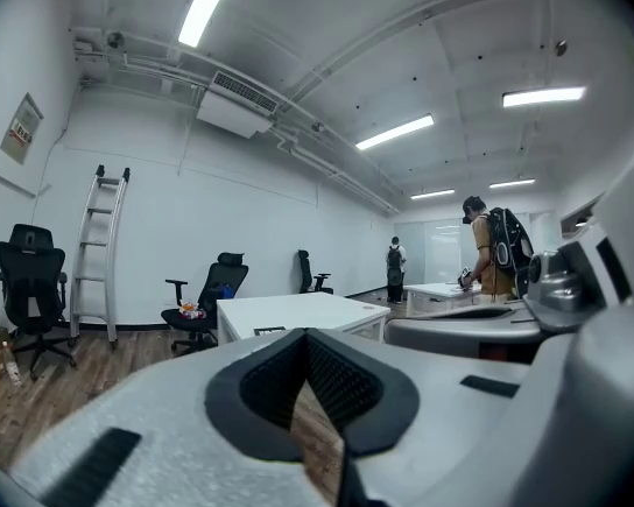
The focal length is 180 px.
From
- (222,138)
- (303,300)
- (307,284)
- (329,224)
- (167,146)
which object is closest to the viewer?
(303,300)

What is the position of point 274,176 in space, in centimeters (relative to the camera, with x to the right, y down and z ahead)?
(-73.2, -134.2, 284.7)

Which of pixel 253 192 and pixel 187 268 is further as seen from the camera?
pixel 253 192

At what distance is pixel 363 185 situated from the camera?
12.436 ft

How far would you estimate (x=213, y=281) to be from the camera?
177.8 cm

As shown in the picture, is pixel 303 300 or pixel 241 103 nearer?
pixel 303 300

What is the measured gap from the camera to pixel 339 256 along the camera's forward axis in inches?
160.35

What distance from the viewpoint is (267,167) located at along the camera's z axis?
2736mm

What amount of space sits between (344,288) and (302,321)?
11.751 feet

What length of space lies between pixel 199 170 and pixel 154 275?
1495mm

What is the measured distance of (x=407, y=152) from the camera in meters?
3.71

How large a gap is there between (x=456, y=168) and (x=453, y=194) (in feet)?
2.66

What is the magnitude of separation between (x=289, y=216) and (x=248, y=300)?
2.30 meters

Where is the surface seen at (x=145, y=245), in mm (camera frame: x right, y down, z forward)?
(-1997, -65, 1531)

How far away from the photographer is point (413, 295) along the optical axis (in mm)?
1804

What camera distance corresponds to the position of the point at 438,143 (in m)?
3.21

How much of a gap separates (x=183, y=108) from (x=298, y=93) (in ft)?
5.65

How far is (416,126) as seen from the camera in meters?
1.89

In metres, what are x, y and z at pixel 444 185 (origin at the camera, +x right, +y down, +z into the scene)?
(4.140, -2.101, 4.827)

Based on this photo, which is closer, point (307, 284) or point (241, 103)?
point (241, 103)

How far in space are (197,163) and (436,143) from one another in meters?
4.75

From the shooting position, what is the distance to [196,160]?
1908 millimetres

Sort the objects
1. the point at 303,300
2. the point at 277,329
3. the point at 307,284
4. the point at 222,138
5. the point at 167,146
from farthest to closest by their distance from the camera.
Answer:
the point at 307,284
the point at 222,138
the point at 167,146
the point at 303,300
the point at 277,329
